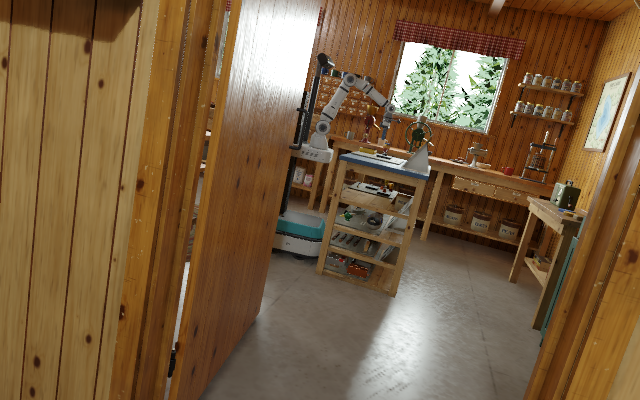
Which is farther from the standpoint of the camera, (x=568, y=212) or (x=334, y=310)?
(x=568, y=212)

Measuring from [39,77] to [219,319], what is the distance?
96.7cm

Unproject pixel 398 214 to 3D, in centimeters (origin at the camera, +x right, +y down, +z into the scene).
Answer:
(52.2, 9.6, 285.7)

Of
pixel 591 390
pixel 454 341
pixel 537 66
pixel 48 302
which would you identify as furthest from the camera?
pixel 537 66

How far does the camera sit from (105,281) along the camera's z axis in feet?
3.850

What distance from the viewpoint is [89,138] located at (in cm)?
112.1

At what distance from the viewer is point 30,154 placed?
3.869 ft

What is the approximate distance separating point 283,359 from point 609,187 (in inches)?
59.39

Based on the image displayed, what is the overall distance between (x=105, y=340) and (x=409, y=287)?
7.765 ft

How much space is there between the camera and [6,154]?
120.1 cm

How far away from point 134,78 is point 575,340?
115.8cm

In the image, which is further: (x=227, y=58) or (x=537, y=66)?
(x=537, y=66)

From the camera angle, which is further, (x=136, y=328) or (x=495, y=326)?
(x=495, y=326)

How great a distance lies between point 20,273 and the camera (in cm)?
125.0

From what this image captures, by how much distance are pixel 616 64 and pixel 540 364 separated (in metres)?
4.056

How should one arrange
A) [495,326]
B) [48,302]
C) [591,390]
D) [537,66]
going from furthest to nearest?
[537,66]
[495,326]
[48,302]
[591,390]

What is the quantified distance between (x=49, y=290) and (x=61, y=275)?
0.068m

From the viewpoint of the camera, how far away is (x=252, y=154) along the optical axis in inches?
59.37

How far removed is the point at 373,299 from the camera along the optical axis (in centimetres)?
282.9

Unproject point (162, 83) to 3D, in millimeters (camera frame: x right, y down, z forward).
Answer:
(-375, -277, 1023)

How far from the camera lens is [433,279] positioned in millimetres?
3481

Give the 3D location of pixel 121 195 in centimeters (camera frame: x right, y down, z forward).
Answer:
(-51.7, -1.2, 112.0)

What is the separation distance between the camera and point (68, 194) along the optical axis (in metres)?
1.165
